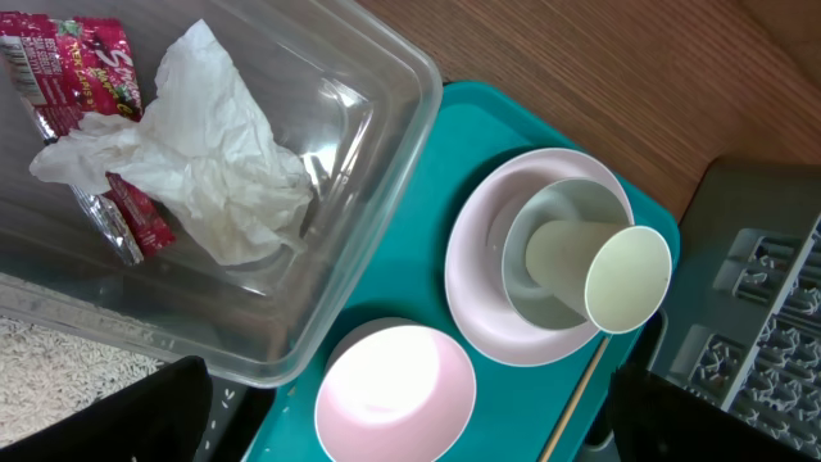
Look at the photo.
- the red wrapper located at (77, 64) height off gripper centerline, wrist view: 56 millimetres up
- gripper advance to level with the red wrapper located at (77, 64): 163 millimetres
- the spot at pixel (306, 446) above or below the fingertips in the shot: below
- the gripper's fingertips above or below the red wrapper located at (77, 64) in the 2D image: below
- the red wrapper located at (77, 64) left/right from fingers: 176 millimetres left
